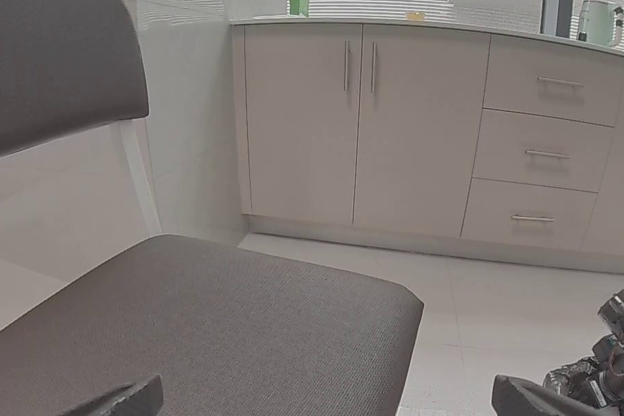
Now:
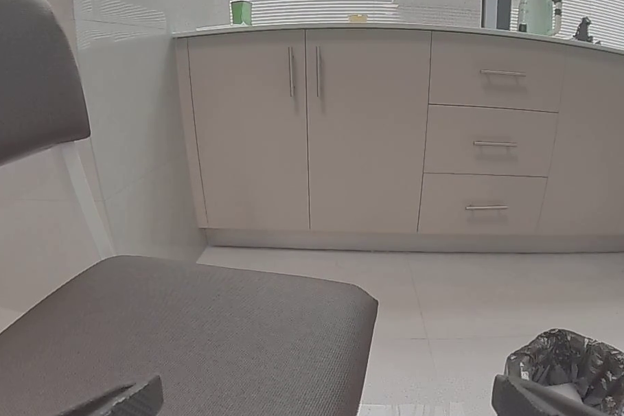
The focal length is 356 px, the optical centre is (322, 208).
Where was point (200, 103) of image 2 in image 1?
[254, 91]
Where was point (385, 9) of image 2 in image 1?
[442, 8]
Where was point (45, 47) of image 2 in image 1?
[110, 25]
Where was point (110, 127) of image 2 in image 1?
[164, 108]
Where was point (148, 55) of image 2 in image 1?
[206, 40]
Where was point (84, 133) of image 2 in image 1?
[143, 112]
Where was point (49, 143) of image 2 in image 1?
[109, 119]
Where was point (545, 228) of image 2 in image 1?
[590, 245]
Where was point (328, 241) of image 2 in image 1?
[369, 238]
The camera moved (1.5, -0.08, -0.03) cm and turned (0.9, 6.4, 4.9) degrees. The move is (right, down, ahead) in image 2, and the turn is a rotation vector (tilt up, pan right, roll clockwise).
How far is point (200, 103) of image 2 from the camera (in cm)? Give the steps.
Match in image 1: (254, 91)
Lens distortion: small
With the camera's turn undone = (254, 91) rotated by (-0.9, -6.4, -4.9) degrees = (202, 102)
Parallax in x = 202 - 200 = 2 px, too small to triangulate
Depth by eye ~ 108.9 cm
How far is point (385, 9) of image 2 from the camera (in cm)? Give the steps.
Match in image 1: (442, 8)
Lens distortion: too large to triangulate
Depth by eye ~ 150.0 cm
